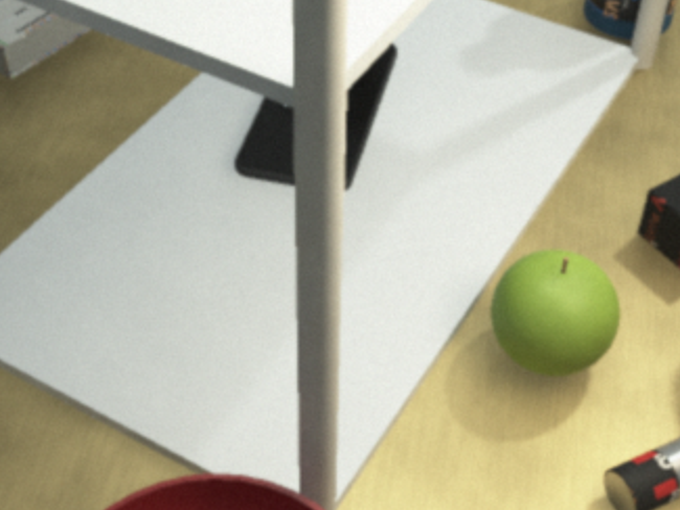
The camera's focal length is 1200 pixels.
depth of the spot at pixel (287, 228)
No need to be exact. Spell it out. seventy-one centimetres
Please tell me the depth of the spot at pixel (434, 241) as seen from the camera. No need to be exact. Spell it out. seventy centimetres
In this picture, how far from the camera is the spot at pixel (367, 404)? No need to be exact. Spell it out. sixty-two centimetres
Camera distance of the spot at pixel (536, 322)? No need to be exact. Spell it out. sixty-one centimetres
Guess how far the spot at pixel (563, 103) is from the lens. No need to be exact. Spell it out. seventy-nine centimetres
